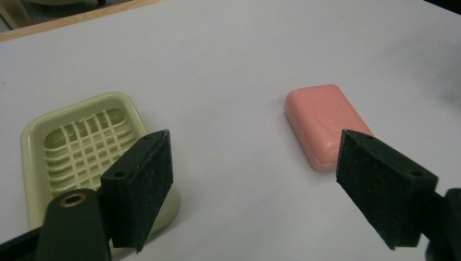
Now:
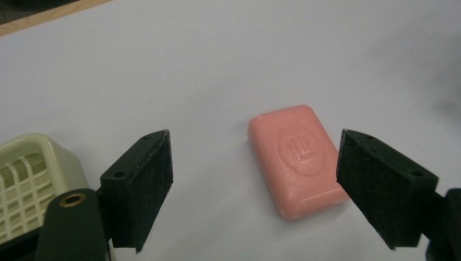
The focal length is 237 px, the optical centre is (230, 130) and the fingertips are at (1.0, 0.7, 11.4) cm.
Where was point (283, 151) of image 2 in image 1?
[318, 115]
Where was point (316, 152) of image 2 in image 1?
[344, 117]
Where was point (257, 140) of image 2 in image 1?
[294, 108]
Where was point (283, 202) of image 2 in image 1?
[318, 152]
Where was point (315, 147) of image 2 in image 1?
[343, 114]
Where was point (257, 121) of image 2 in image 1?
[294, 94]
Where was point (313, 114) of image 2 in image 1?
[340, 91]
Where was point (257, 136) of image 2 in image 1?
[294, 105]
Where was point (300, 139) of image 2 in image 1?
[331, 108]
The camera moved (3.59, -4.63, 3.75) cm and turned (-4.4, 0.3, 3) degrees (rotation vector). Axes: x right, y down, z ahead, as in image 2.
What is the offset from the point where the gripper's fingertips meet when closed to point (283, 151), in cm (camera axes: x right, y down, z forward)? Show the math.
Match in image 1: (318, 115)
Lens distortion: small
Corrected for the turn = (318, 115) rotated by (4.4, -0.3, -3) degrees = (316, 92)
Disparity in y = 92 - 151 = -59 px
Pixels from centre = 92 - 130 = -38 px
Depth = (focal length * move down - pixels from centre * move ahead) / disparity = (237 * (-4.63) - (-38) * 3.75) / (-59) = (-1097.31 - (-142.5)) / (-59) = -954.81 / (-59) = 16.2 cm
Right of the camera = (x - centre x) * depth / focal length = (283 - 230) * 16.2 / 237 = 3.6 cm
Down from the camera = (y - centre y) * depth / focal length = (151 - 130) * 16.2 / 237 = 1.4 cm
Offset = (right, down, depth) - fingertips = (3.6, 1.4, 16.2) - (1.0, 0.7, 11.4) = (2.6, 0.7, 4.8) cm
Between the fingers? no
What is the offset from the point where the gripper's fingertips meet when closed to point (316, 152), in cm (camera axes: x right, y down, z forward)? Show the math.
Match in image 1: (344, 117)
Lens distortion: small
Corrected for the turn = (344, 117) rotated by (4.4, -0.3, -3) degrees = (342, 93)
Disparity in y = 93 - 152 = -59 px
Pixels from centre = 93 - 130 = -37 px
Depth = (focal length * move down - pixels from centre * move ahead) / disparity = (237 * (-4.63) - (-37) * 3.75) / (-59) = (-1097.31 - (-138.75)) / (-59) = -958.56 / (-59) = 16.2 cm
Right of the camera = (x - centre x) * depth / focal length = (316 - 230) * 16.2 / 237 = 5.9 cm
Down from the camera = (y - centre y) * depth / focal length = (152 - 130) * 16.2 / 237 = 1.5 cm
Offset = (right, down, depth) - fingertips = (5.9, 1.5, 16.2) - (1.0, 0.7, 11.4) = (4.9, 0.8, 4.8) cm
Between the fingers? no
